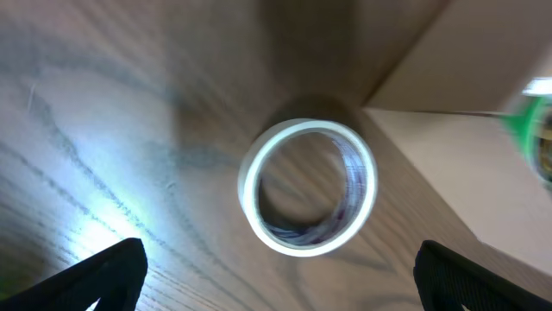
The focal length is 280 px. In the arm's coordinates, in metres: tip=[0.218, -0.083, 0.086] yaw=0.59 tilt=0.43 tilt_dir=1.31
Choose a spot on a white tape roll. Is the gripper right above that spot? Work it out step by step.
White tape roll: pixel (302, 244)
Spot straight below the gripper: (229, 181)
Offset right in the picture ≈ 0.048 m
Offset up in the picture ≈ -0.045 m
Picture right, in the arm's axes = (cos(yaw), sin(yaw)) = (cos(0.59), sin(0.59)) = (0.831, 0.556)
Picture up, in the arm's axes = (-sin(yaw), cos(yaw)) = (-0.556, 0.831)
Move = offset right × picture right + offset up × picture up = 0.048 × (0.831, 0.556) + (-0.045) × (-0.556, 0.831) = (0.065, -0.011) m
New position = tip + move = (0.218, -0.083) + (0.065, -0.011) = (0.283, -0.094) m
Distance to move = √(0.065² + (-0.011)²) = 0.066 m
Lined up (within 0.02 m)? 0.066 ≥ 0.02, so no
